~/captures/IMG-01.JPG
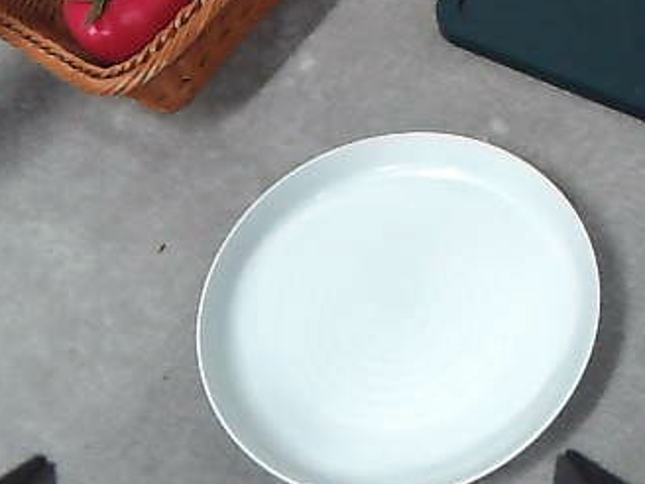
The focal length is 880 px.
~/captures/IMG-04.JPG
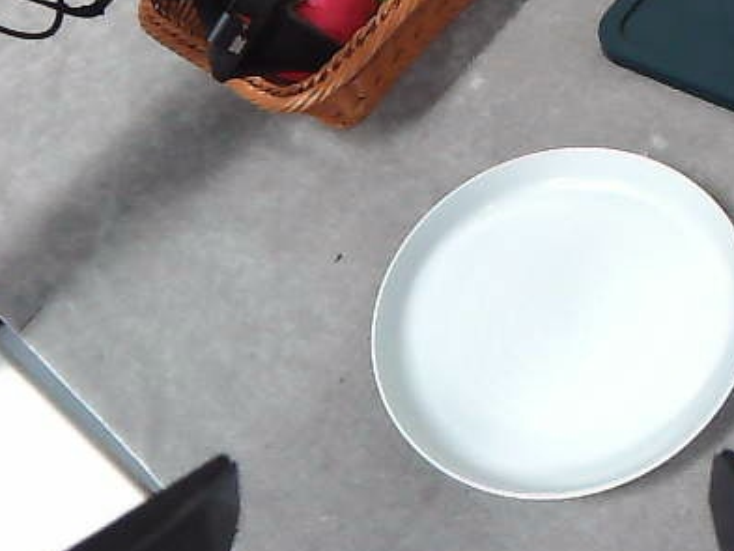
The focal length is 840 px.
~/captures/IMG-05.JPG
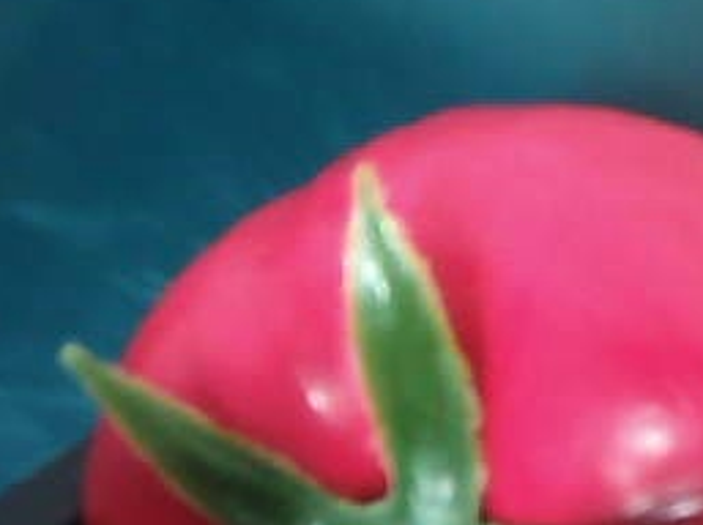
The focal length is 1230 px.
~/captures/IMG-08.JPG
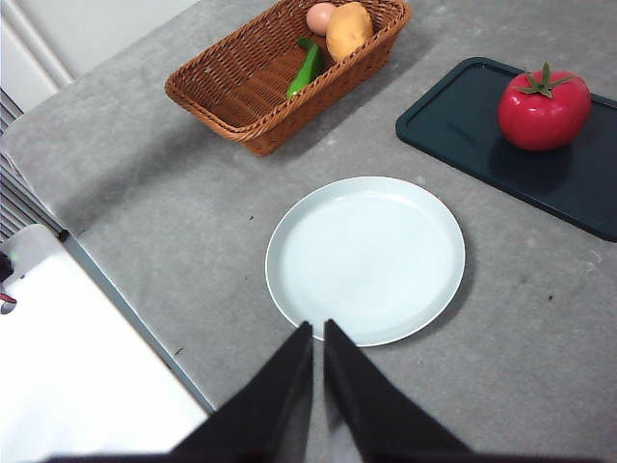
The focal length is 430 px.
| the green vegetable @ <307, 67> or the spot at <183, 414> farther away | The green vegetable @ <307, 67>. |
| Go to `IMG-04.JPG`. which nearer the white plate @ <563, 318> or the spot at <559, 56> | The white plate @ <563, 318>. |
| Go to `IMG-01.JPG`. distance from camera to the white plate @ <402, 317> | 40.7 centimetres. |
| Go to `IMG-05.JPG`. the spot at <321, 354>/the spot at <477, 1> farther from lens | The spot at <477, 1>. |
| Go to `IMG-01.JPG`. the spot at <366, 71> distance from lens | 49.6 centimetres. |
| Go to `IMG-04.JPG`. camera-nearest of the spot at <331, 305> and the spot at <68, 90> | The spot at <331, 305>. |
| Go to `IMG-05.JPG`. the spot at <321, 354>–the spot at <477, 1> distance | 10.3 centimetres. |
